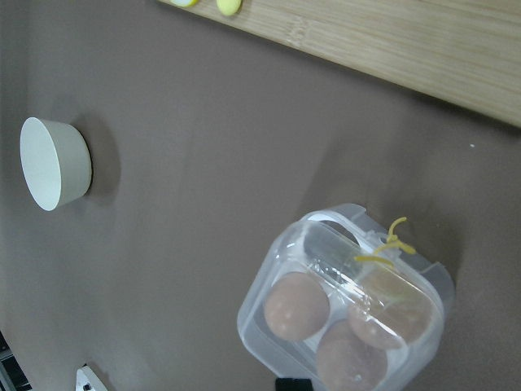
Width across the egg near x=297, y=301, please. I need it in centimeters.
Just about 4.4 centimeters.

